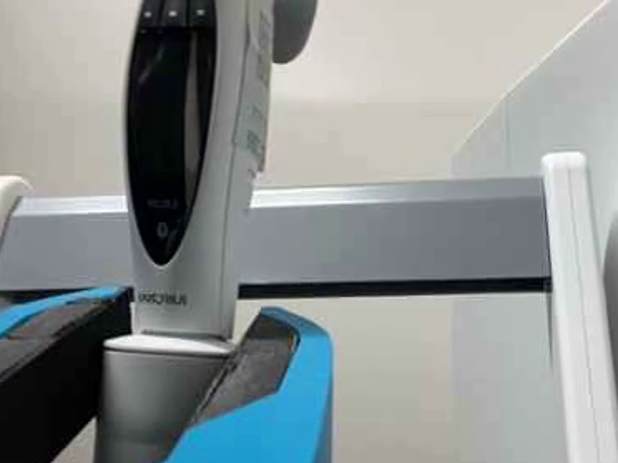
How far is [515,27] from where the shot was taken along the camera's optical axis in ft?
3.34

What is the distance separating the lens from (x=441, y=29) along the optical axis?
1.04m

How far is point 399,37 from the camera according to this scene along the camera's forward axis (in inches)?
41.52

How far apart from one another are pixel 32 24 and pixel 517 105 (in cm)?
91.1

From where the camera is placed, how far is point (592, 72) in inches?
14.25

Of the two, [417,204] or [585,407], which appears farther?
[417,204]

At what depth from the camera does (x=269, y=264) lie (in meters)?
0.32

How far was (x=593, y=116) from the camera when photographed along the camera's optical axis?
0.36m

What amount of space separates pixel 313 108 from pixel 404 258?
777 mm

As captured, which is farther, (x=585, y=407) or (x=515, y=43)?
(x=515, y=43)

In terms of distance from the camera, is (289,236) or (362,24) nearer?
(289,236)

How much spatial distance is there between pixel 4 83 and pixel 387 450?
780 mm

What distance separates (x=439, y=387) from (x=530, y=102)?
0.54 metres

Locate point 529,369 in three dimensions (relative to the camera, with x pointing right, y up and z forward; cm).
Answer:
(13.4, -8.4, 42.7)

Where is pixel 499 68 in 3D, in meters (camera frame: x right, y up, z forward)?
(0.269, 0.231, 1.014)

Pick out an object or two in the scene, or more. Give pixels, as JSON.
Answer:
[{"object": "electronic pipette", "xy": [188, 113]}]

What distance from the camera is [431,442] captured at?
900 millimetres

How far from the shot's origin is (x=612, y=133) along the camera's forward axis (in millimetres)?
336
